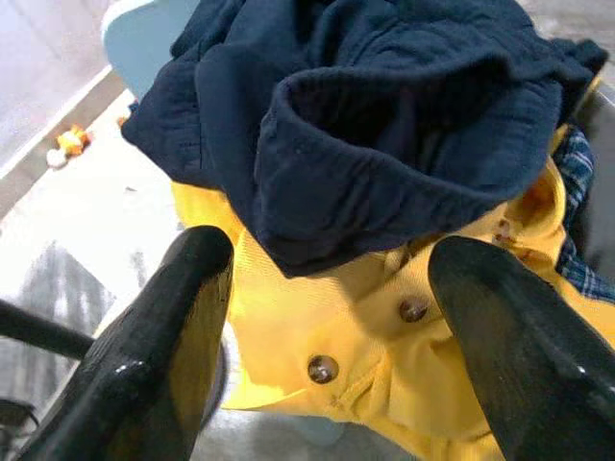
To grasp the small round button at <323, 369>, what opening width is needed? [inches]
around 0.6 inches

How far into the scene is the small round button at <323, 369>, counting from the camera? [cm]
around 17.7 centimeters

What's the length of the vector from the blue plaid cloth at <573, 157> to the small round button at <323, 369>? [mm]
around 254 millimeters

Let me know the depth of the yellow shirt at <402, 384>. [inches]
around 6.4 inches

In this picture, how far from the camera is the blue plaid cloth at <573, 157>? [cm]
around 29.0 centimeters

